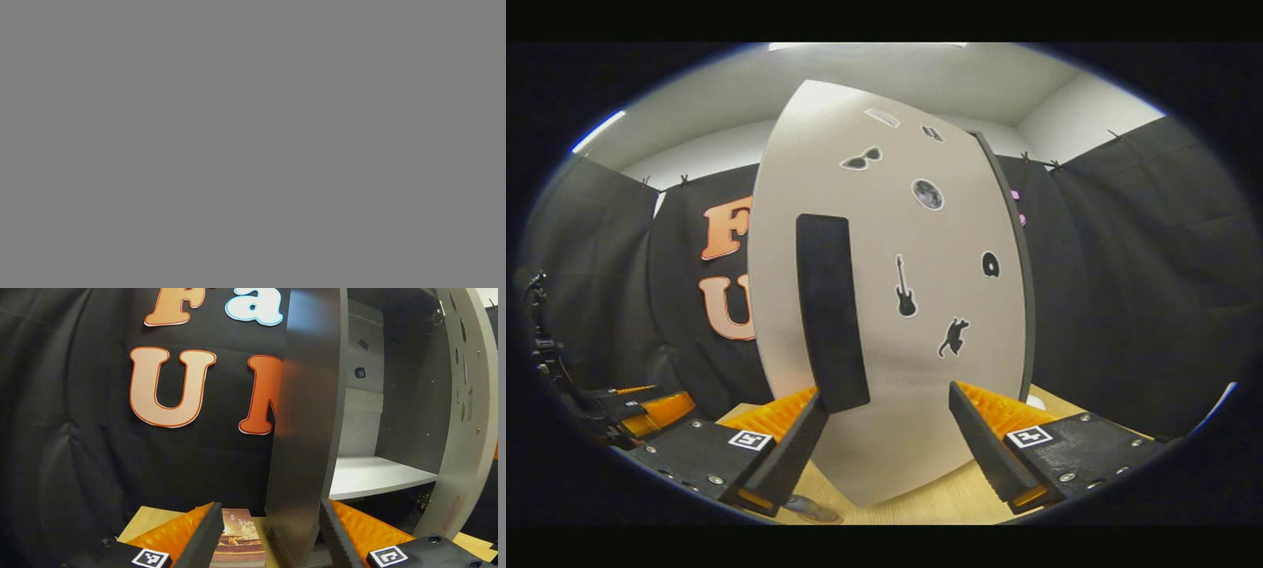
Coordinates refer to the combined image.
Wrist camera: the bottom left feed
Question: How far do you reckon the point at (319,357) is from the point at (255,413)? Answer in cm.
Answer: 39.0

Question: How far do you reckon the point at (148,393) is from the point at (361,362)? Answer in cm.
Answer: 72.5

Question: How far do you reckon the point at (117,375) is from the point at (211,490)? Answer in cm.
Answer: 59.3

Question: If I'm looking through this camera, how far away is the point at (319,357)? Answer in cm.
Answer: 34.1

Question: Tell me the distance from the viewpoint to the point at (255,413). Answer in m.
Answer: 0.707

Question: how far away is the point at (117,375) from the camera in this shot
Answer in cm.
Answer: 65.8

